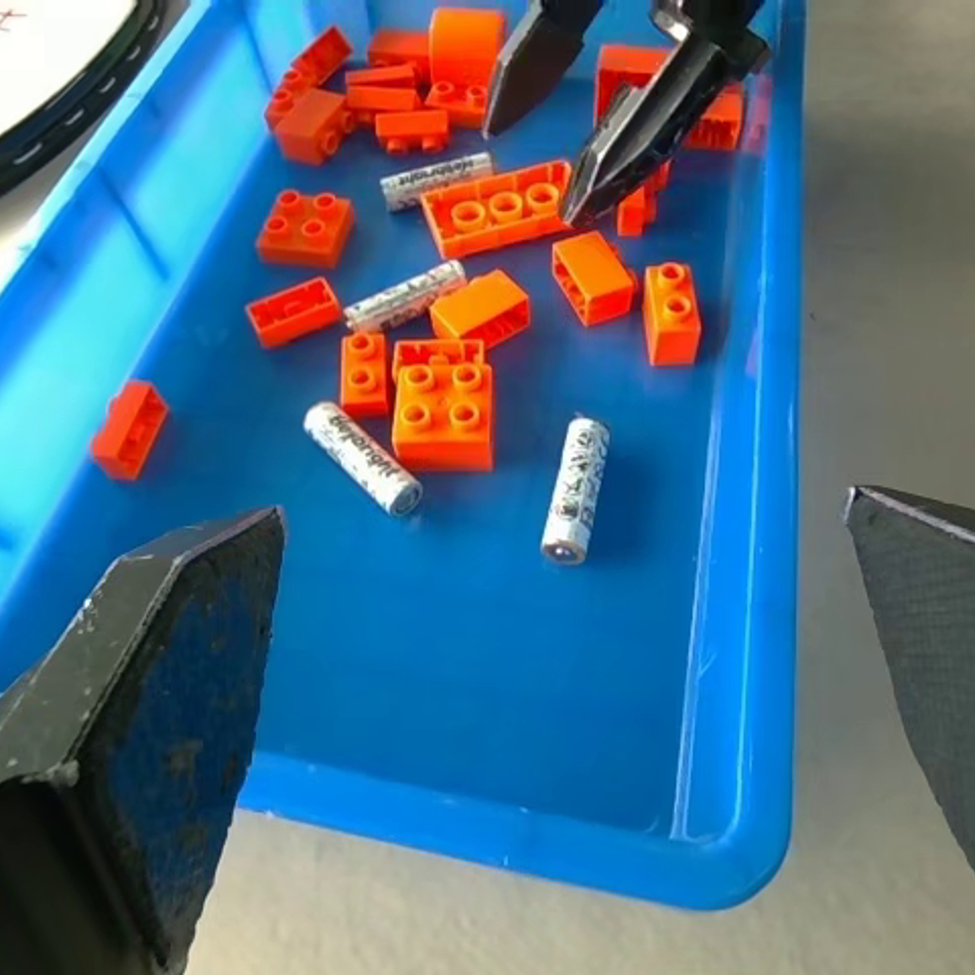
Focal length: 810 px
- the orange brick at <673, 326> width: 1.7 centimeters
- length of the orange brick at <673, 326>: 3.4 centimeters
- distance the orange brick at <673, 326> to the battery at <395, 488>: 10.3 centimeters
